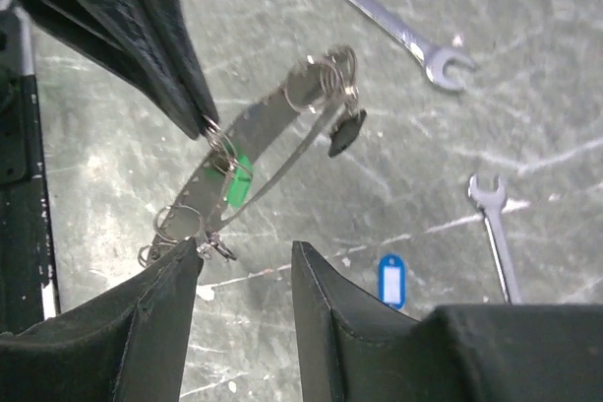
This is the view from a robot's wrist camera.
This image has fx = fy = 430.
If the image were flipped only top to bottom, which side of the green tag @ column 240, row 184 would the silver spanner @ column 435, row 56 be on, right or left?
right
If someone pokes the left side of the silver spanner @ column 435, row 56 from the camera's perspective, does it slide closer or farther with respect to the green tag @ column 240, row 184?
farther
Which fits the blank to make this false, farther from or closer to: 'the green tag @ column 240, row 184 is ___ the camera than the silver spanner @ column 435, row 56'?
farther from
